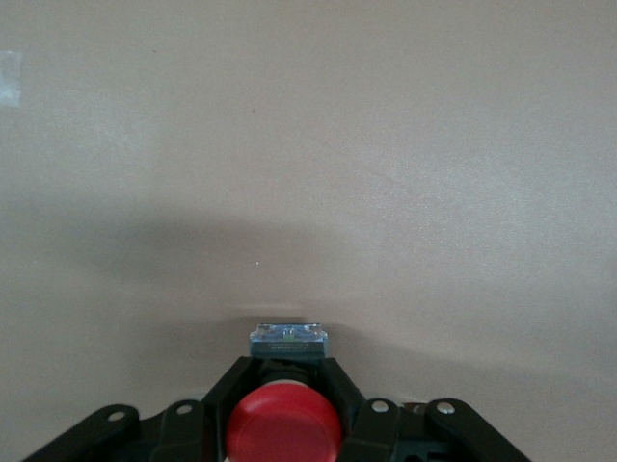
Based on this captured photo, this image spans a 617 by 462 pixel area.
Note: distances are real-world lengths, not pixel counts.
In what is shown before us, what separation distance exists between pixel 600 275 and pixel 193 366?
23.1 centimetres

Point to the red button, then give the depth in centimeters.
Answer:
(282, 423), 11.6 centimeters

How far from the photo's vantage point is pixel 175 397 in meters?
0.209

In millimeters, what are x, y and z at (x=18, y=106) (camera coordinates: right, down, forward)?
(-157, -69, 199)

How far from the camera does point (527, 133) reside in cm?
19.9

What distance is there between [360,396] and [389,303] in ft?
0.295

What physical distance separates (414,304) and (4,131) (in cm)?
24.1

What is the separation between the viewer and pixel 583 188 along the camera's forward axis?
201mm

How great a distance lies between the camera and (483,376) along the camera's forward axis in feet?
0.682

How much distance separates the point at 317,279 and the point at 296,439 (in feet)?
0.319

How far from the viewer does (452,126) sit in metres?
0.199

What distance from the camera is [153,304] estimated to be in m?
0.205

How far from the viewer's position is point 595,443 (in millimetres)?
210

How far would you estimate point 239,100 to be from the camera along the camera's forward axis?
0.198 meters

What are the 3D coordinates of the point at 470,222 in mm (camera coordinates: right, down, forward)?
(86, -7, 202)
